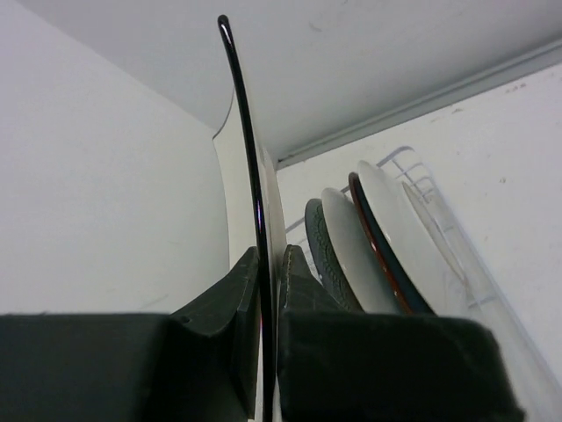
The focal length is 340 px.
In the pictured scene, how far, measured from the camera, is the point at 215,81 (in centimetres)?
68.2

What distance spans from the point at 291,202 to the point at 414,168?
0.904 ft

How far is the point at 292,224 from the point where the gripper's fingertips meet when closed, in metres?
0.559

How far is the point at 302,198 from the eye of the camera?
28.43 inches

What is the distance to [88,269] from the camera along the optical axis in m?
0.574

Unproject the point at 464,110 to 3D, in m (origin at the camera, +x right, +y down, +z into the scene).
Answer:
(0.284, -0.165, 0.533)

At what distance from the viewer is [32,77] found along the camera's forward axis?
0.561m

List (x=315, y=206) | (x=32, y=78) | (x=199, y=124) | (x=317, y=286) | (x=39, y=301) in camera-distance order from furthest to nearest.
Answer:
(x=199, y=124) → (x=32, y=78) → (x=39, y=301) → (x=315, y=206) → (x=317, y=286)

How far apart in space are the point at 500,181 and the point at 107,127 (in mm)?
660

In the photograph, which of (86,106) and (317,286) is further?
(86,106)

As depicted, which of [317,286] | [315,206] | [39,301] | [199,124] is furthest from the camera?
[199,124]

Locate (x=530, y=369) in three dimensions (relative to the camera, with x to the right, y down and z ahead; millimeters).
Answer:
(260, 161, 356)

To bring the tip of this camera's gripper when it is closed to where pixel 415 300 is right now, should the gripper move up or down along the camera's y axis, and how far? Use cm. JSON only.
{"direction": "down", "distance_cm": 5.5}

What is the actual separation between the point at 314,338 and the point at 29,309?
61.8 centimetres

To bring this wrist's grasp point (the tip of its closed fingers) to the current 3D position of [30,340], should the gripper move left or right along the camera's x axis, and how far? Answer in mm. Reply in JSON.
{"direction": "left", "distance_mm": 19}

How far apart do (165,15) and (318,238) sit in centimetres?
46.9

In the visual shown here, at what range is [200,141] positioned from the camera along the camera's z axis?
79.6cm

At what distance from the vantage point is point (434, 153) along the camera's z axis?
54.2cm

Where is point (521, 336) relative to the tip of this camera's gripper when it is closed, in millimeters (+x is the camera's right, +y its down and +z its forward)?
(267, 116, 223)

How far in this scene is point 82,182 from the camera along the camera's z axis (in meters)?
0.590

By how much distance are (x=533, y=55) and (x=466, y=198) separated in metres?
0.239

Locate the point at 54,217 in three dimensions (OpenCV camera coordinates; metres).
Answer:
(-0.371, 0.003, 0.549)

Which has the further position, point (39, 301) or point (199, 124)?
point (199, 124)

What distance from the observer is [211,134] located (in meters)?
0.825

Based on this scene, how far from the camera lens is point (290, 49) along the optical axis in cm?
59.1

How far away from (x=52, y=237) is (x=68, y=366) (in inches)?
24.41

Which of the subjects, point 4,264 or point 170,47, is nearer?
point 4,264
